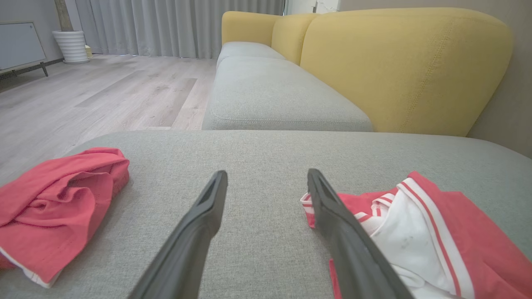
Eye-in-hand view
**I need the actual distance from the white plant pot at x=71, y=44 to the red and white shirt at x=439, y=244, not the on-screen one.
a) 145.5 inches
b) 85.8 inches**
a

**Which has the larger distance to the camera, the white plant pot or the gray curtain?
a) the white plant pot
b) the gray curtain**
b

